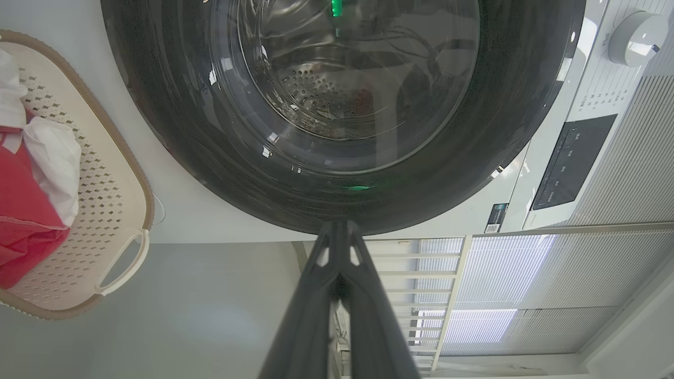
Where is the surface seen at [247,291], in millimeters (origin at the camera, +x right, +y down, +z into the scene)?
(-364, 419, 1136)

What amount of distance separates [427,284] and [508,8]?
2.06 metres

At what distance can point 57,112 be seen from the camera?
0.38 meters

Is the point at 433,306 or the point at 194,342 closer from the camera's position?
the point at 194,342

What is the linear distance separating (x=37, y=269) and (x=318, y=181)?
1.387 ft

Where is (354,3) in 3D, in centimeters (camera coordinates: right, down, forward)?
(2.3, -23.7, 36.5)

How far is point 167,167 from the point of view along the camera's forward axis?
1.499ft

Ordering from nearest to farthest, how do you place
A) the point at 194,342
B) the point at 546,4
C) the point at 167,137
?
the point at 546,4 < the point at 167,137 < the point at 194,342

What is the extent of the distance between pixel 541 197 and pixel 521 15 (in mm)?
313

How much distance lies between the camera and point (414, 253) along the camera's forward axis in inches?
75.69

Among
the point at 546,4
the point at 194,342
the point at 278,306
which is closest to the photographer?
the point at 546,4

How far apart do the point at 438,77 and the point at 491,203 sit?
0.778ft

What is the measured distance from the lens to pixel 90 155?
0.42 m

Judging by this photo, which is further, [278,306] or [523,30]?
[278,306]

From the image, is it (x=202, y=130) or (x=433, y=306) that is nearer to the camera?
(x=202, y=130)

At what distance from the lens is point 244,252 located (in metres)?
1.15

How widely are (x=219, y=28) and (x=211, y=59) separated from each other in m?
0.04

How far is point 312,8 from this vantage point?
0.37 metres

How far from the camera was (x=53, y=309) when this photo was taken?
0.32m

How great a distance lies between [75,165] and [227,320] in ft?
2.50

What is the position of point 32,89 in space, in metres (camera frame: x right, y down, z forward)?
(-0.401, -0.133, 0.358)

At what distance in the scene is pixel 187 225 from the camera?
536 mm

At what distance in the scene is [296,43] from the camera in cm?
39.6
